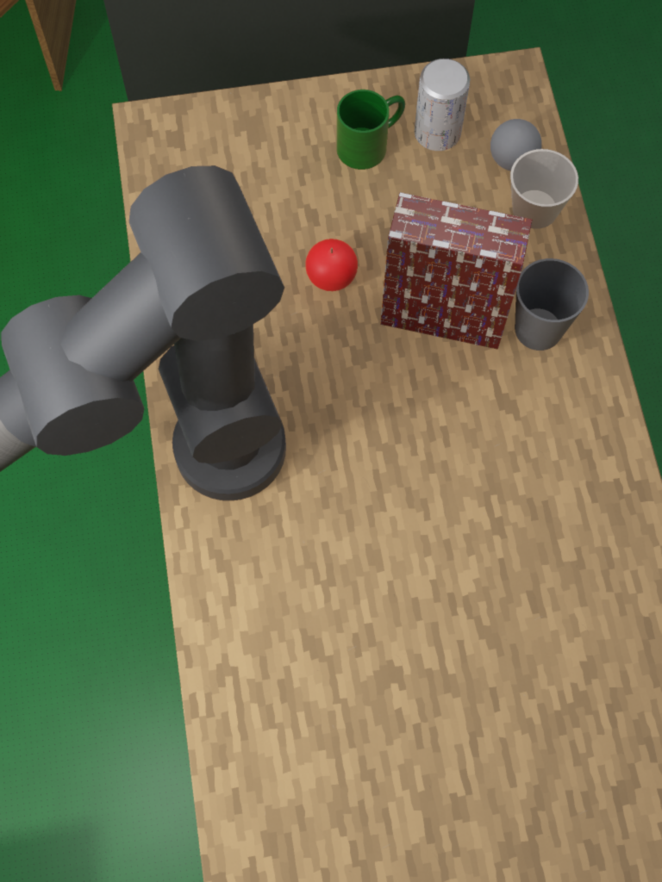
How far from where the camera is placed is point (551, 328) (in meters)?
1.495

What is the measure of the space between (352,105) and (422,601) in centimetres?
68.6

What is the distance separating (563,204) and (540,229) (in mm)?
69

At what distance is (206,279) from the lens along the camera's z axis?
1.021 m

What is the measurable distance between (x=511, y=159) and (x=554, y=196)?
80 millimetres

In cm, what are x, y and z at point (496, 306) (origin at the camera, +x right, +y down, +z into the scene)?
(20.2, -16.5, 147.4)

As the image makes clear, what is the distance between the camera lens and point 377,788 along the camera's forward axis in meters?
1.372

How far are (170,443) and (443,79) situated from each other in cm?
59.6

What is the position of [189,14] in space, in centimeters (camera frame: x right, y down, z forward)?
(-24.3, -73.3, 207.3)

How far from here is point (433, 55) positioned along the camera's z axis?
2279 millimetres

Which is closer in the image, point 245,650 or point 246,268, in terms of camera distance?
point 246,268

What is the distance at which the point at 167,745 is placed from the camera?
6.753 feet

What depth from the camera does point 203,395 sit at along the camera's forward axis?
127.7 centimetres

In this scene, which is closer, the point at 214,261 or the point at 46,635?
the point at 214,261

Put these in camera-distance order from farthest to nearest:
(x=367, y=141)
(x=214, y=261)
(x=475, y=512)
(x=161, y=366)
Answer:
(x=367, y=141)
(x=475, y=512)
(x=161, y=366)
(x=214, y=261)

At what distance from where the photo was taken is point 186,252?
1.034m

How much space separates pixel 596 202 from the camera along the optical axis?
246.0 centimetres
